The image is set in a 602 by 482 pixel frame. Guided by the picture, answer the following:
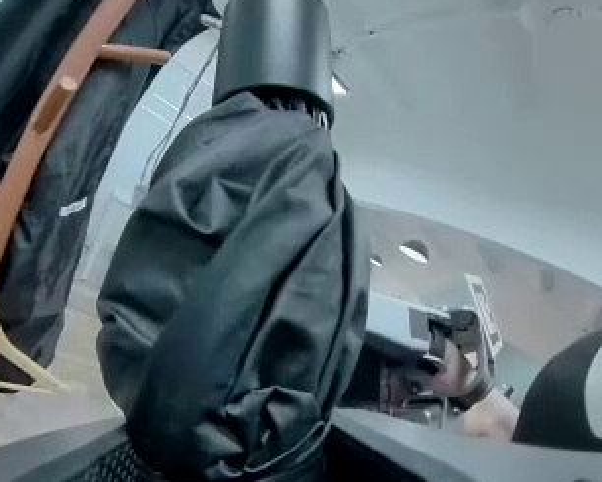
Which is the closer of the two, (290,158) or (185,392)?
(185,392)

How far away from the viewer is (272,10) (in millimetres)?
112

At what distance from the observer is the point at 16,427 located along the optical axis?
66.1 centimetres

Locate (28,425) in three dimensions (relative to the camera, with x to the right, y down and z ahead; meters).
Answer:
(-1.030, 0.723, 0.710)

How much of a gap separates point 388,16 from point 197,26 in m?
3.269

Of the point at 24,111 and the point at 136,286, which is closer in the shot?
the point at 136,286

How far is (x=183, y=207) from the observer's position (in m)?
0.088

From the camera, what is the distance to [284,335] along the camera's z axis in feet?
0.281

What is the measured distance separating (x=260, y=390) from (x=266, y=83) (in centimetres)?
10.7

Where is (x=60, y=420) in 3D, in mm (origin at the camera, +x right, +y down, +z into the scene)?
(-987, 760, 849)

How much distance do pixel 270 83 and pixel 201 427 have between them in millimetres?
120

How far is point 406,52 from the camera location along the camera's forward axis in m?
3.017

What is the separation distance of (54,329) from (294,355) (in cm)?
52.9

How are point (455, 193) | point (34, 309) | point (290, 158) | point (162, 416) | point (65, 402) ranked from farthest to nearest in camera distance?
point (455, 193) → point (65, 402) → point (34, 309) → point (290, 158) → point (162, 416)

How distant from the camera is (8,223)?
0.257 meters

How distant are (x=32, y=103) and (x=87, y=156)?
109mm

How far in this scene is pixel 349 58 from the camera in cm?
343.1

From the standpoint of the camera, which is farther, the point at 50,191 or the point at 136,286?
the point at 50,191

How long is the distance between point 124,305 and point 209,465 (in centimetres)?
5.7

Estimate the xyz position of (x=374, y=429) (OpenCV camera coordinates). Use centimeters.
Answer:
(2.6, 5.8, 8.4)

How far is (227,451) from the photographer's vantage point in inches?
2.87

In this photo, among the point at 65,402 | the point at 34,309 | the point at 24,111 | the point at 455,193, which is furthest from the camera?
the point at 455,193

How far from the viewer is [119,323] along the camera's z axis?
0.260ft
